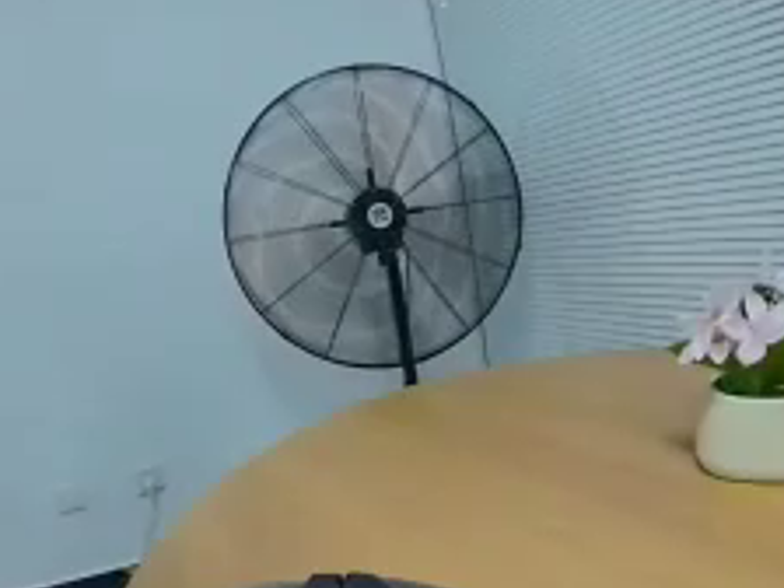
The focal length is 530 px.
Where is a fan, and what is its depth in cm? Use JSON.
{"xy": [369, 194], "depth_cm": 135.0}
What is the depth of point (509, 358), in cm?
156.6
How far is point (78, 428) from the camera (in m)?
1.533
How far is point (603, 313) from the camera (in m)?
1.185
